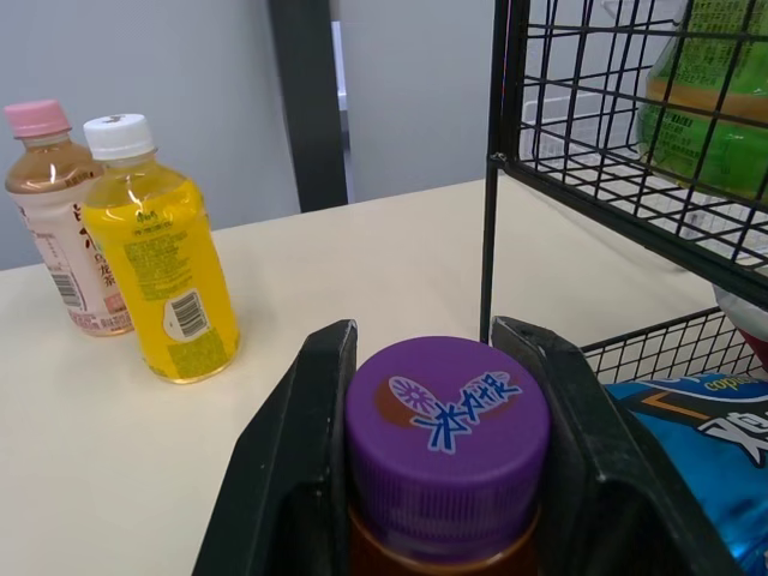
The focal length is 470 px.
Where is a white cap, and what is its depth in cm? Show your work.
Position in the image: (115, 137)
Endpoints: (88, 142), (149, 131)
Apparent size = √((149 - 88)² + (142 - 131)²) = 62 px
Actual size ≈ 2.9 cm
Distance = focal length · actual size / apparent size = 470 · 2.9 / 62 = 22.0 cm
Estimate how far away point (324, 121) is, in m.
0.614
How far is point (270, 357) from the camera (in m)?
0.314
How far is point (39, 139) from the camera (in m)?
0.281
